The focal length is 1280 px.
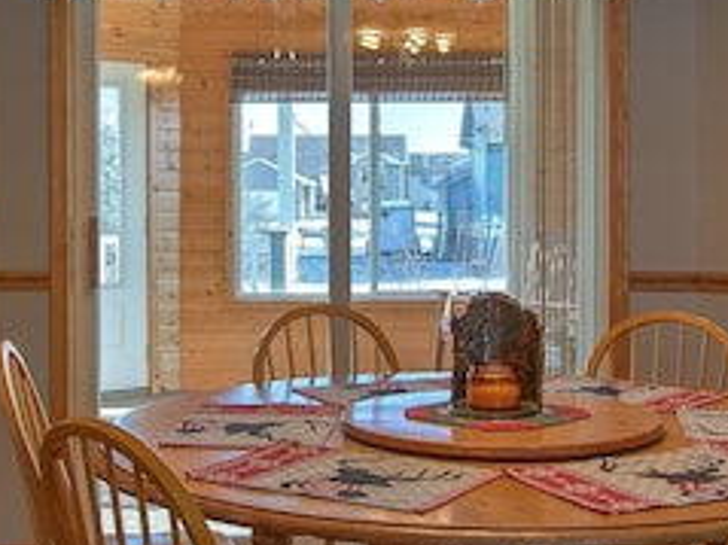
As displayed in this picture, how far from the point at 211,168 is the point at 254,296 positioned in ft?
1.46

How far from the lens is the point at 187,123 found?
4.20m

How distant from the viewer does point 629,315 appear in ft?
13.2

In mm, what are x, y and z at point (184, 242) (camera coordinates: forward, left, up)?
(4262, 599, 104)

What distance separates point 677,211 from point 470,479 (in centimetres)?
221

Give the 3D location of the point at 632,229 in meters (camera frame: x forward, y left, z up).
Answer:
(4.04, -0.84, 0.14)

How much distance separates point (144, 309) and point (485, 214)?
1169 millimetres

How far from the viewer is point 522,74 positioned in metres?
4.11

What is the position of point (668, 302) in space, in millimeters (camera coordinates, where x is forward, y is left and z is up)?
(4052, -957, -92)

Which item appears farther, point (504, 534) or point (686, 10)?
point (686, 10)

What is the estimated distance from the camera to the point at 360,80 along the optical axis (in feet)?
13.5

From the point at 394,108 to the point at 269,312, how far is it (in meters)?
0.78

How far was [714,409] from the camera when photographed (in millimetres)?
2674

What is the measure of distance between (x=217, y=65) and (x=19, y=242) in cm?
85

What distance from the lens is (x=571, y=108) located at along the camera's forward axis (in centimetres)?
409

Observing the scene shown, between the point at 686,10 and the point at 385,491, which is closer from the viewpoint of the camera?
the point at 385,491

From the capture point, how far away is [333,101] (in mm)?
4101

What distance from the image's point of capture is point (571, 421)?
244 centimetres

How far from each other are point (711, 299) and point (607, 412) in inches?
62.3

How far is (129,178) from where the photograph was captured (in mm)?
4195
